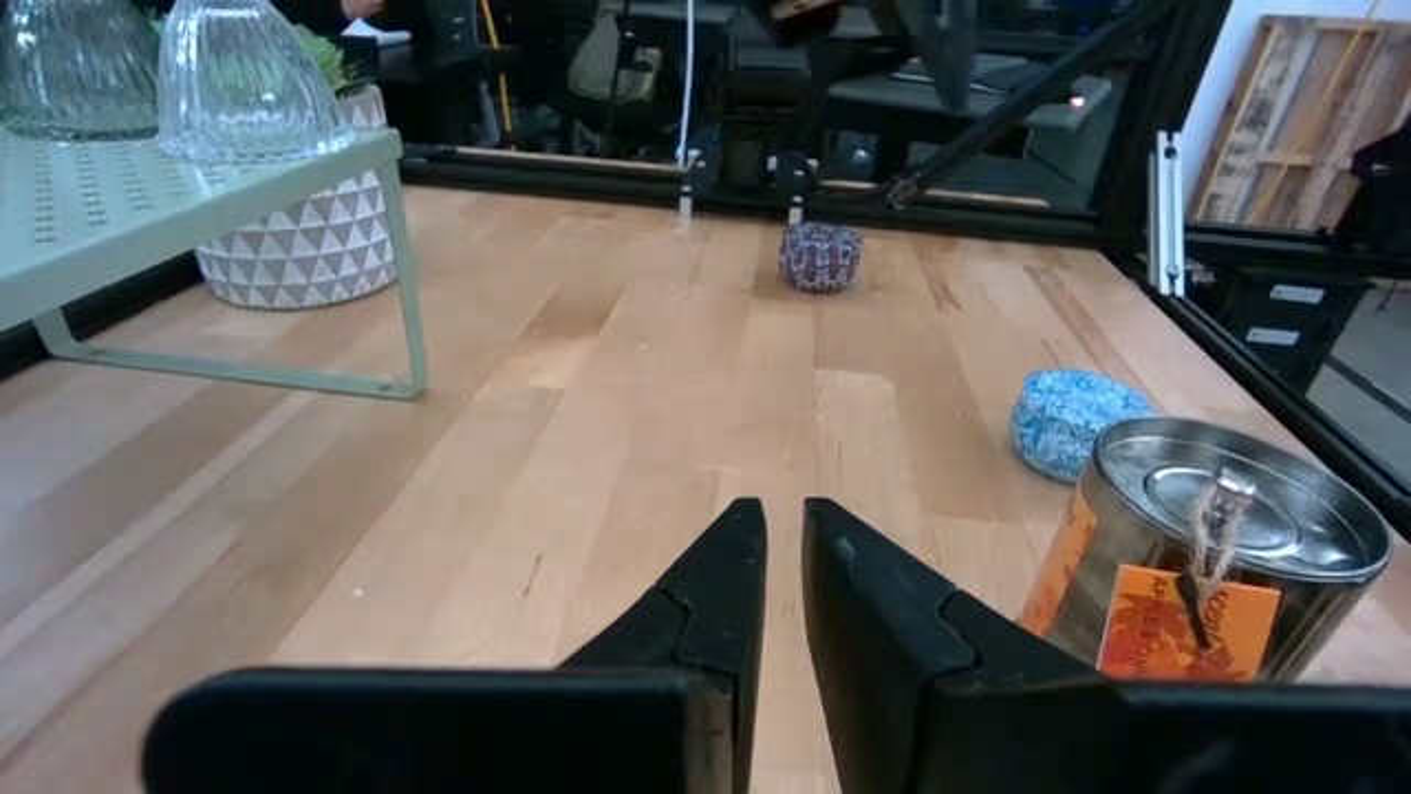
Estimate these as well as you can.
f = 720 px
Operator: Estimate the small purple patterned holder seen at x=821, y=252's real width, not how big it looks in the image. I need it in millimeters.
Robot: 59 mm
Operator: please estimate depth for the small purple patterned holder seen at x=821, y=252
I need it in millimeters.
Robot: 531 mm
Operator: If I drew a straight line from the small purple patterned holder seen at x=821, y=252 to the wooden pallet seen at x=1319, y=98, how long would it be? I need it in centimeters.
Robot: 394.9 cm
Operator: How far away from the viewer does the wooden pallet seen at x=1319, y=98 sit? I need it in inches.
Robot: 125.0 in
